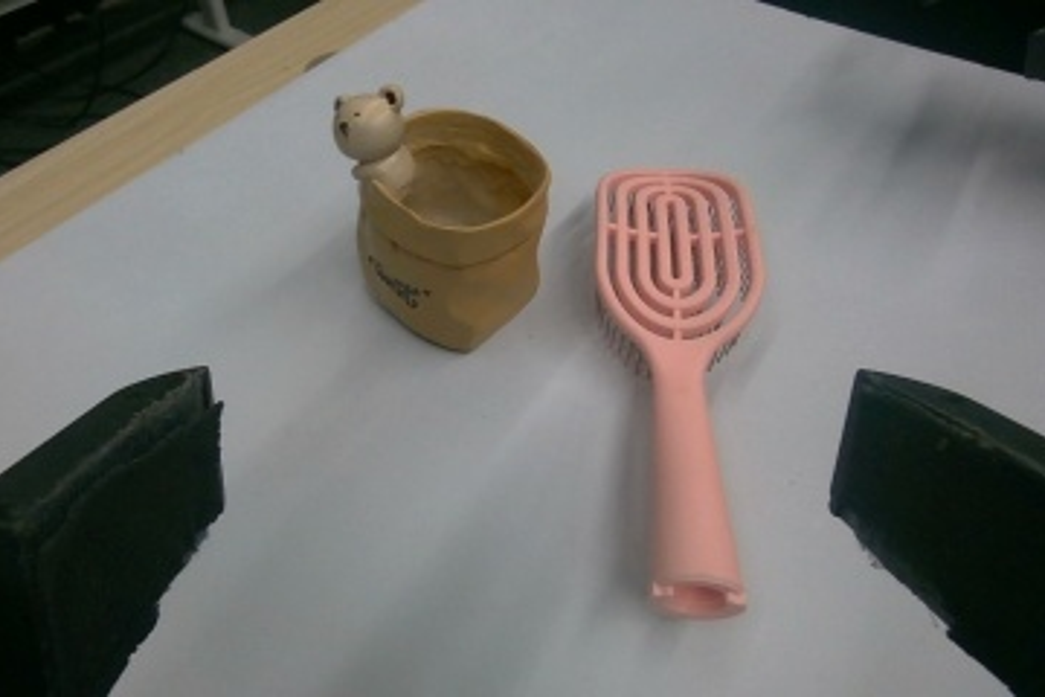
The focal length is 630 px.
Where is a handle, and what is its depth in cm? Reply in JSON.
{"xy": [695, 585], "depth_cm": 19.9}
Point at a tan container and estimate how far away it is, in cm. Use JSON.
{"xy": [451, 239], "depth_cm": 23.2}
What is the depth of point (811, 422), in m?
0.274
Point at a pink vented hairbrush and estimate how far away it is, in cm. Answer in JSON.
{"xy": [677, 265], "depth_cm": 28.4}
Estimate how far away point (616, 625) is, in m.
0.224
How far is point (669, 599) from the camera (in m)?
0.211
